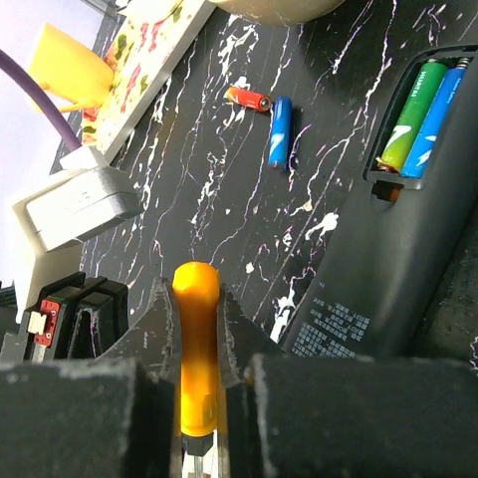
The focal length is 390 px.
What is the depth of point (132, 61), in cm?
49.4
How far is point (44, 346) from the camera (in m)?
0.164
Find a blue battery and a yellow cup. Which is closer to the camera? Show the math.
Blue battery: at (417, 159), depth ≈ 14.3 cm
Yellow cup: at (68, 70), depth ≈ 50.4 cm
Compare the depths: 14.3 < 50.4
Closer: blue battery
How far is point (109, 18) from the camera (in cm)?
69.7
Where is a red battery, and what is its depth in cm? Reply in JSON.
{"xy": [253, 100], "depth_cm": 25.4}
